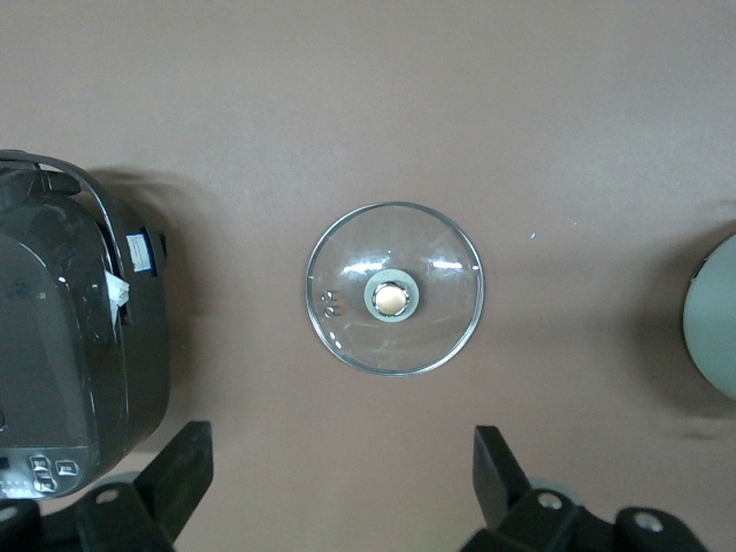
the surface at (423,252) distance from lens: 60.0 cm
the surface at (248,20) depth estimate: 57.4 cm
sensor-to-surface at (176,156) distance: 60.7 cm
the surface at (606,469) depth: 62.4 cm
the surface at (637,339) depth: 59.5 cm
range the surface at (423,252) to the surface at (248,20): 37.9 cm
